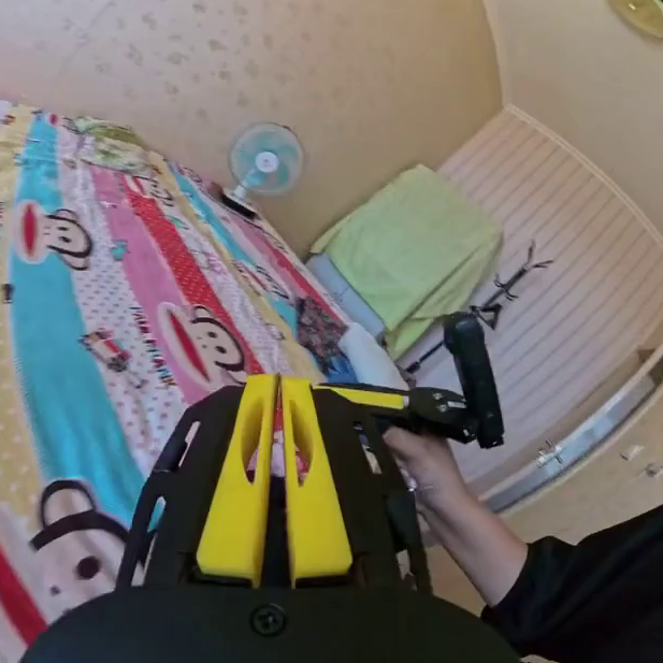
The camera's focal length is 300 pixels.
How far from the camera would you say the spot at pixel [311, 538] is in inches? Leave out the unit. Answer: 2.3
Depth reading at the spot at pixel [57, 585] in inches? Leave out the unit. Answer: 3.8
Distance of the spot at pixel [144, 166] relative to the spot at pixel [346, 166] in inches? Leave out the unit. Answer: 50.1
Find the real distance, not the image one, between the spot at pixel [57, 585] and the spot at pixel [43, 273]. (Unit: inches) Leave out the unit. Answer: 15.3
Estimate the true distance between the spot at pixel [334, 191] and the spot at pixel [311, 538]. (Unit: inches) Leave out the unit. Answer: 80.8
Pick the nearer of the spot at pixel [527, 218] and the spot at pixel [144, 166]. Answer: spot at pixel [144, 166]
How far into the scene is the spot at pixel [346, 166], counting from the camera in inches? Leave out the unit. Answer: 69.6
